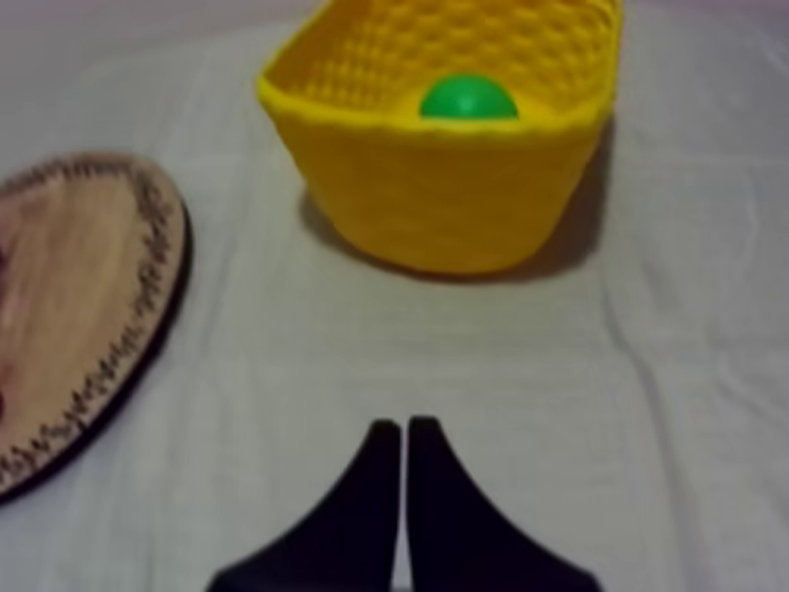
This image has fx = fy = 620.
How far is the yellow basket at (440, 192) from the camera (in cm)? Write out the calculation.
Real size ≈ 15.3 cm
Edge pixels: (281, 136), (599, 136)
Size in the image = 599 - 281 = 318 px
Distance from the camera = focal length · real size / size in the image = 620 · 15.3 / 318 = 29.8 cm
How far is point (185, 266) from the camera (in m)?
0.359
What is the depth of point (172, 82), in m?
0.515
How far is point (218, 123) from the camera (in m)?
0.461
